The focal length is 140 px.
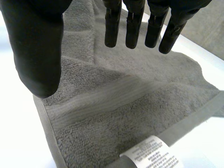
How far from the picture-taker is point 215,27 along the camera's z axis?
0.58 m

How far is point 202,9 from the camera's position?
603 mm

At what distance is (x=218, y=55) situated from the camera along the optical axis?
58.4 centimetres

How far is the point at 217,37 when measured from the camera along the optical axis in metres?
0.58

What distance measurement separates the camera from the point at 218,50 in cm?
58.3

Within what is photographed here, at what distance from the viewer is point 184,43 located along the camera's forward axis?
59.8cm

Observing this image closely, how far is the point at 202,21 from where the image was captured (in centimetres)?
61.1
